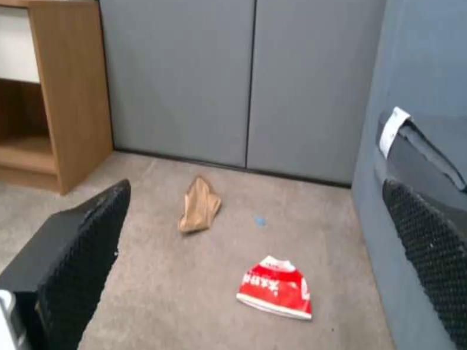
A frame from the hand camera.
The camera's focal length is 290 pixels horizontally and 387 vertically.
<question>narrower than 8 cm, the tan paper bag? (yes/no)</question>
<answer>No.</answer>
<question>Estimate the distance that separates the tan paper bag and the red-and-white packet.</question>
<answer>Best guess: 34.8 cm.</answer>
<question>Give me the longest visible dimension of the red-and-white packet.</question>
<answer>It's 15.9 cm long.</answer>
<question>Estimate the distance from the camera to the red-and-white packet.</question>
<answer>Maybe 68.0 cm.</answer>
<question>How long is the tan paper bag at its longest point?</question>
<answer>I'd say 17.2 cm.</answer>
